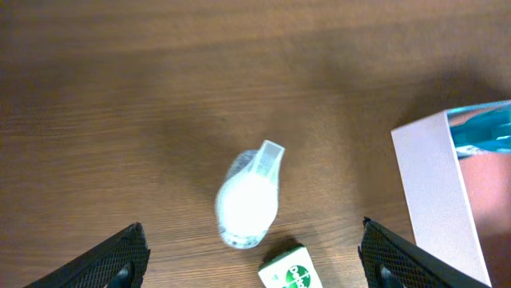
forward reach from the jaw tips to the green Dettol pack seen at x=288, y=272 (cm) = 11.6
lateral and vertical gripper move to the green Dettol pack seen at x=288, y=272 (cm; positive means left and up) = -3.5, -17.1
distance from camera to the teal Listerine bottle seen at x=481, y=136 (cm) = 20.8
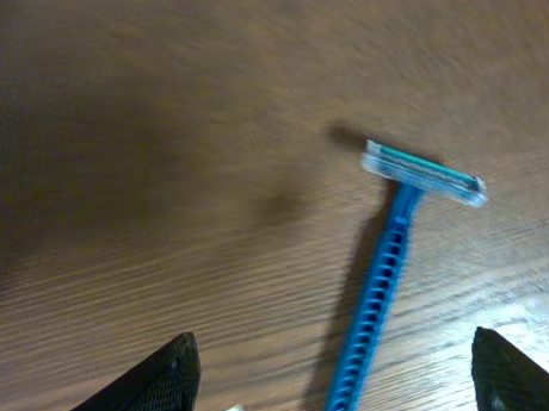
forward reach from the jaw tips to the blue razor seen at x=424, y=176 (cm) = 7.1
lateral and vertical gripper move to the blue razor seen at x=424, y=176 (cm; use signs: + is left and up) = -4.0, +2.2
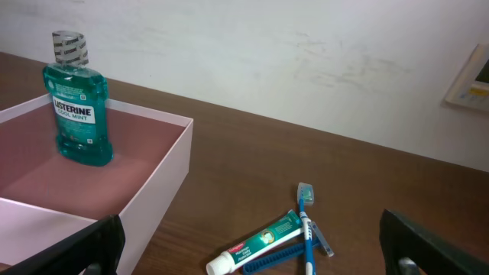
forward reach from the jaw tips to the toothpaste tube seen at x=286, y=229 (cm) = 16.1
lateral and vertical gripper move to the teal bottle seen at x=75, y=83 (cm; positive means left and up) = +20.0, +0.8
